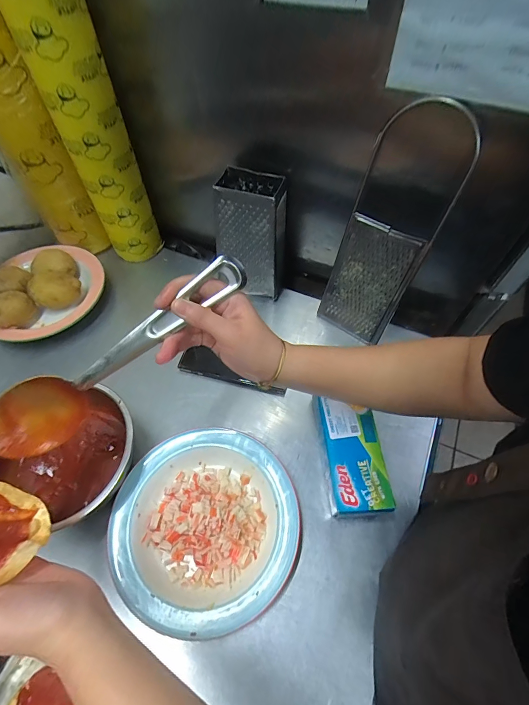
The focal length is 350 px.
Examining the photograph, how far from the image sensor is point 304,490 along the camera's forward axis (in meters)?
0.444

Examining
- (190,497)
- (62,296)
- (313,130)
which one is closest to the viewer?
(190,497)

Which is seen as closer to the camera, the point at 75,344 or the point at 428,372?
the point at 428,372

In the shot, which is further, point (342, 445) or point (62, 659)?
point (342, 445)

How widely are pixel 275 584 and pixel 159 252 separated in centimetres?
57.3

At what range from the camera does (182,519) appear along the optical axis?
405 millimetres

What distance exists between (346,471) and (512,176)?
0.385 m

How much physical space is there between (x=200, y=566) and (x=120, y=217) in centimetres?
52.6

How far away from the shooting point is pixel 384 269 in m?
0.479

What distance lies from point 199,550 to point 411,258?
1.438 ft

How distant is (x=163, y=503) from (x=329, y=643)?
0.759ft

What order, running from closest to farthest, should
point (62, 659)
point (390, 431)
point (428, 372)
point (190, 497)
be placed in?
1. point (62, 659)
2. point (428, 372)
3. point (190, 497)
4. point (390, 431)

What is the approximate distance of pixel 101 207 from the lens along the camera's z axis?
56.4cm

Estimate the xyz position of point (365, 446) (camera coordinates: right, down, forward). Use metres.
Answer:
(0.121, 0.113, 0.420)

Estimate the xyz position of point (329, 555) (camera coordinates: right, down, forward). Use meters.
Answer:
(0.075, 0.234, 0.403)

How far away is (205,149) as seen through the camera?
90.3cm

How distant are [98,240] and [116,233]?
0.230ft

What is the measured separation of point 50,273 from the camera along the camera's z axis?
571 millimetres

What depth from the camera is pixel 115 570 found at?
37.3 centimetres

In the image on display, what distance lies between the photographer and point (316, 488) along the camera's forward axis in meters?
0.443

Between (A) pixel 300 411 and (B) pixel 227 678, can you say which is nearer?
(B) pixel 227 678

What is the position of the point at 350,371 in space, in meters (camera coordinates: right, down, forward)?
(0.086, 0.019, 0.350)

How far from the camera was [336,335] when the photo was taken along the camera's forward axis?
1.870 feet
